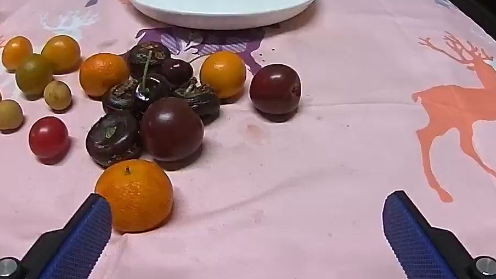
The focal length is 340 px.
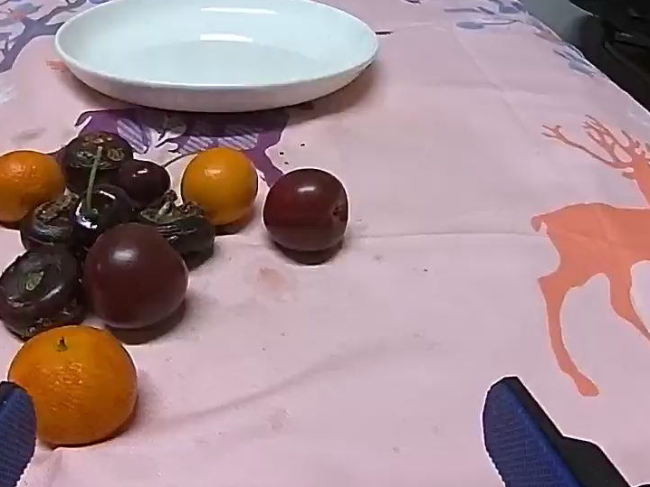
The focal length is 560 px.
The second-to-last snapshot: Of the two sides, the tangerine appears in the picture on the left.
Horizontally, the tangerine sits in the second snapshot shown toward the left.
